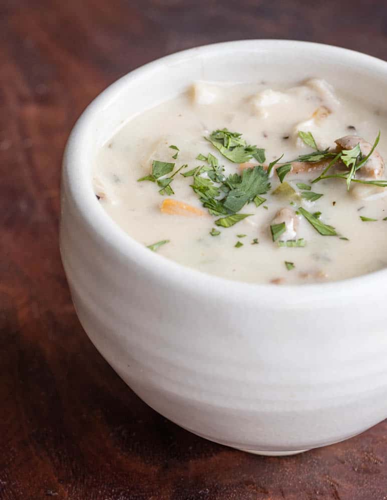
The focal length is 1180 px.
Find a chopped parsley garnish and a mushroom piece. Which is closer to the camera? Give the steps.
Chopped parsley garnish: at (234, 146), depth ≈ 37.9 cm
Mushroom piece: at (288, 223), depth ≈ 34.1 cm
Comparison: 34.1 < 37.9
Closer: mushroom piece
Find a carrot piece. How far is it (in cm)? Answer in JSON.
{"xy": [179, 208], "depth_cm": 35.3}
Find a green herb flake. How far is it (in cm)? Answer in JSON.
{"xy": [231, 219], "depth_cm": 34.8}
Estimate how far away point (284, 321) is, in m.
0.310
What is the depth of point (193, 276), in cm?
31.2
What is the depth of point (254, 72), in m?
0.405
